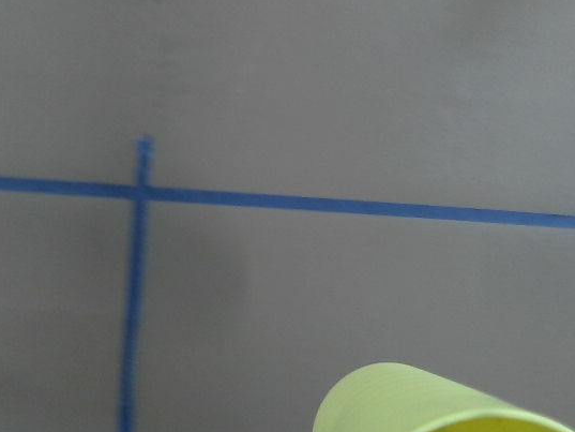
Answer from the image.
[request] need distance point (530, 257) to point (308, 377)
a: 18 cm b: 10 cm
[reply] a
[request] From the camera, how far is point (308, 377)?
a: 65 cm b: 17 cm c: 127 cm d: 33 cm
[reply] d
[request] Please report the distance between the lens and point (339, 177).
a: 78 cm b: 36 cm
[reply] b
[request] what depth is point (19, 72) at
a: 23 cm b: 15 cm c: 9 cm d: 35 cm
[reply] d
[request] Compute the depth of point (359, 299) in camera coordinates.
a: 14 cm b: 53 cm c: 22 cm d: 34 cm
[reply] d
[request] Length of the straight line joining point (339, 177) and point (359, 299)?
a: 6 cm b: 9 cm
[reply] b
